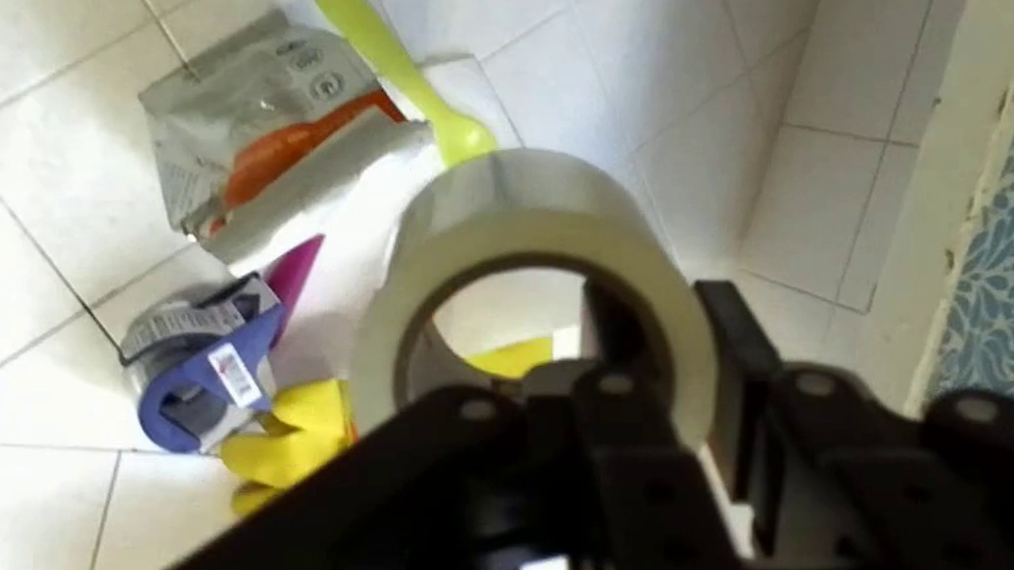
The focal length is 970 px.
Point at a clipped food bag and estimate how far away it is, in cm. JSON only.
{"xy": [271, 116], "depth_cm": 40.4}
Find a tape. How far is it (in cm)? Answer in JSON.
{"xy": [523, 208], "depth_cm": 15.0}
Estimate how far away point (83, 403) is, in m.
0.508
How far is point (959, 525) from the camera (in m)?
0.093
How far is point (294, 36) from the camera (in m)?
0.457
